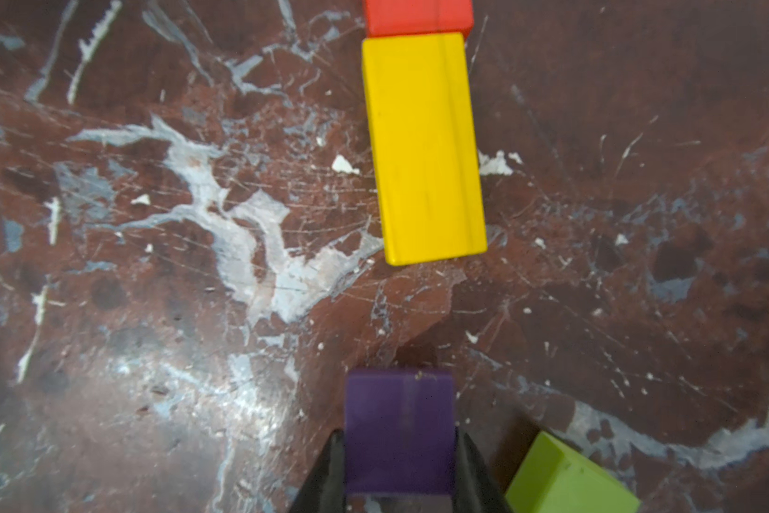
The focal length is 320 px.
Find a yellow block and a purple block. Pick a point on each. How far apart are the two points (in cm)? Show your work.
Yellow block: at (415, 67), depth ≈ 8.8 cm
Purple block: at (399, 402), depth ≈ 8.8 cm
Offset across the image ≈ 8.8 cm
Depth offset = 8.8 − 8.8 = 0.0 cm
Total distance = √(offset across the image² + depth offset²) = √(8.8² + 0.0²) = 8.8 cm
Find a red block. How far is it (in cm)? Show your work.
Location: (405, 7)
Opposite edges: (364, 10), (472, 10)
Apparent size = 472 − 364 = 108 px
Real size ≈ 3.0 cm
Distance = focal length × real size ÷ apparent size = 320 × 3.0 ÷ 108 = 8.9 cm
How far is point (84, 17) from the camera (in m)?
0.09
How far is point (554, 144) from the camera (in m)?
0.11
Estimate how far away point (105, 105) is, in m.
0.09
